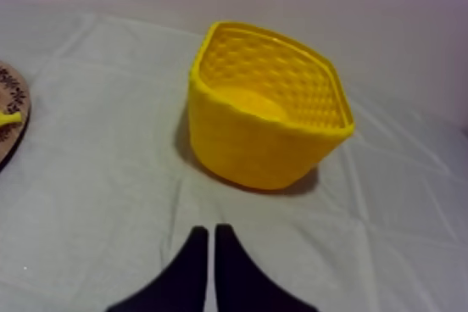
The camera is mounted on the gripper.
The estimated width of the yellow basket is 6.1 inches.
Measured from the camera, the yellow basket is 11.0 inches away.
